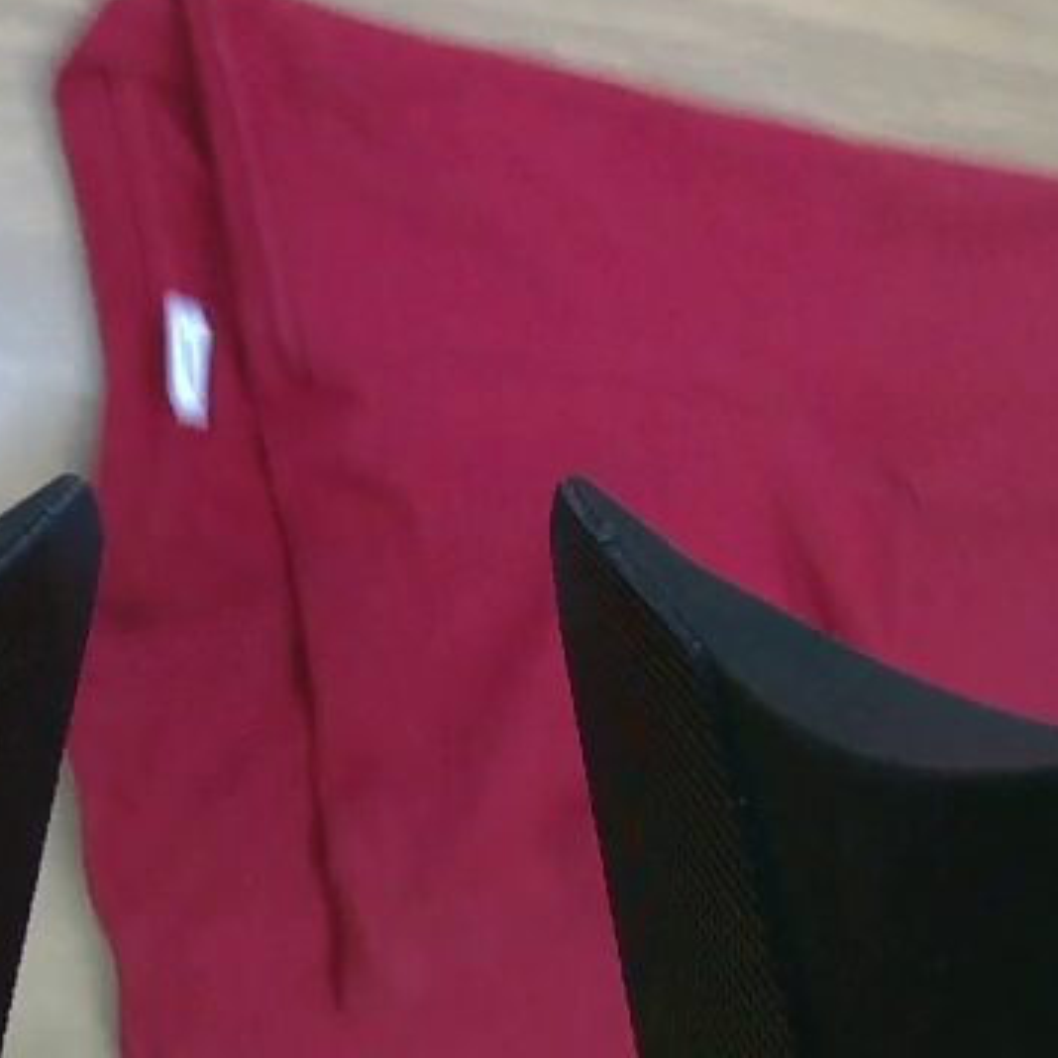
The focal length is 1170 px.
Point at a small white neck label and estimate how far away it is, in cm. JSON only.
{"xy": [191, 337], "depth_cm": 31.1}
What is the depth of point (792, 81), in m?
0.387
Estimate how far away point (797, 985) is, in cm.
6.7
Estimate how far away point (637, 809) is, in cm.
10.3
